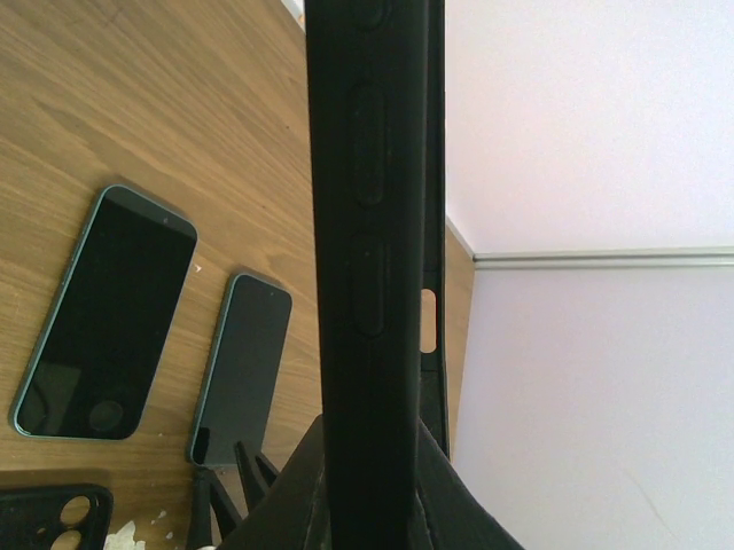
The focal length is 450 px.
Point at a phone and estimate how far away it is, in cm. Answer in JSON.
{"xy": [85, 389], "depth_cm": 25.3}
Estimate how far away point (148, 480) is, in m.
0.294
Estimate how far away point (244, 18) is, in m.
0.367
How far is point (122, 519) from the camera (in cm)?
27.8
